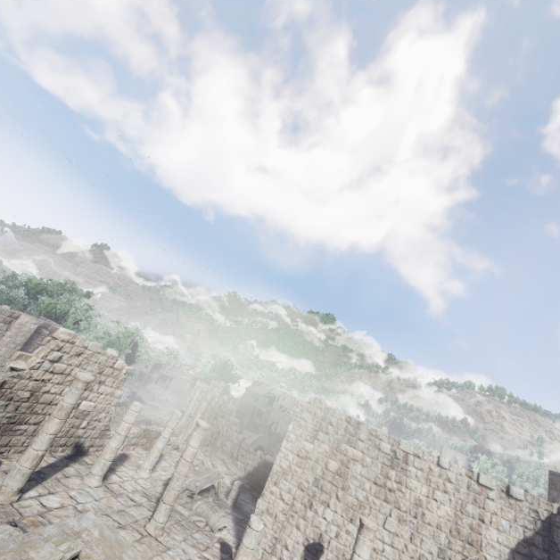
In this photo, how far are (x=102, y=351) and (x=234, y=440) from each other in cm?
1416

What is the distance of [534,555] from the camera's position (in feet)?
33.0

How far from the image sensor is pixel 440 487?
11533 millimetres

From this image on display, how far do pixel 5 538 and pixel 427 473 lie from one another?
558 inches

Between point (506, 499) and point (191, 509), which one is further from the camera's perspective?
point (191, 509)

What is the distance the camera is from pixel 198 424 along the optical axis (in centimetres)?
1177

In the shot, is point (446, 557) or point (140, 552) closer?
point (140, 552)

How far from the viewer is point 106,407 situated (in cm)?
1470

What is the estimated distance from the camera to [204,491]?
1669 centimetres

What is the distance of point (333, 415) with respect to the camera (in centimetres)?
1354

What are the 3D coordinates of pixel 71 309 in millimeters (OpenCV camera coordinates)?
(-24788, 3654, 33968)

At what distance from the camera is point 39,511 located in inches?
358

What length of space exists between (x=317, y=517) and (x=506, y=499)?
7364mm

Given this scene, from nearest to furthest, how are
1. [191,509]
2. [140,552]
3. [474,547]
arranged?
1. [140,552]
2. [474,547]
3. [191,509]

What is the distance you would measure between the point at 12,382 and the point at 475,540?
1813 cm

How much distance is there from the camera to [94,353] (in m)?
13.3

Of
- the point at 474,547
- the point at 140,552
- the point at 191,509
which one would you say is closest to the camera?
the point at 140,552

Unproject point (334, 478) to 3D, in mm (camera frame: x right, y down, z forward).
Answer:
(2381, 8651, 12393)

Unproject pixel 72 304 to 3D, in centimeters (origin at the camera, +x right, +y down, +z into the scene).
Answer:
(-2470, 302, 3400)

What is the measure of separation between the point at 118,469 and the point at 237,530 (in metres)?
6.60

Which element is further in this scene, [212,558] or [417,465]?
[417,465]

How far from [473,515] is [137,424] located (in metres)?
28.5

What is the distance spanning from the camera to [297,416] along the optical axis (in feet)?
44.3
